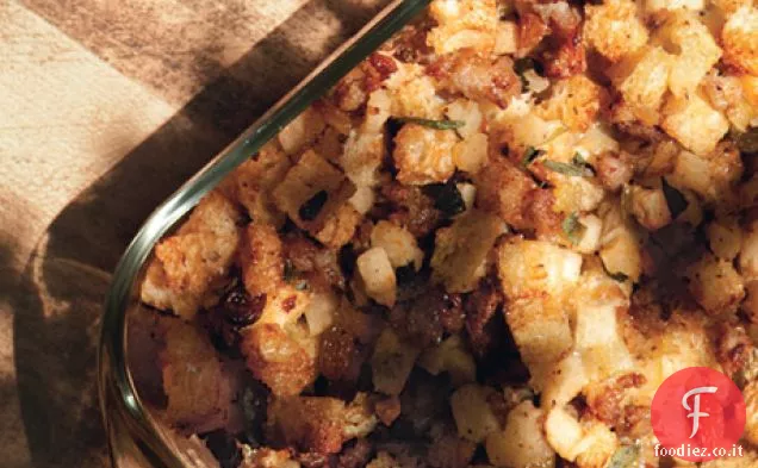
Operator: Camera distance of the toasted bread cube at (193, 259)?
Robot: roughly 33.0 cm
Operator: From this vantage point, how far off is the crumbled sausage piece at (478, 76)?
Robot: roughly 34.3 cm
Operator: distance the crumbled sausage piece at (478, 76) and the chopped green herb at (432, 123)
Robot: roughly 1.6 cm
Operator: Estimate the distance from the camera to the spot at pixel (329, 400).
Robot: roughly 33.4 cm
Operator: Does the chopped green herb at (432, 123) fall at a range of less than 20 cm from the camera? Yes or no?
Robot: no
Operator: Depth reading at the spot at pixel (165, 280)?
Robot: roughly 33.0 cm
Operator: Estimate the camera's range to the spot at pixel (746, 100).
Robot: roughly 35.6 cm
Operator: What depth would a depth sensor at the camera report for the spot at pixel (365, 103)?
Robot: roughly 33.8 cm
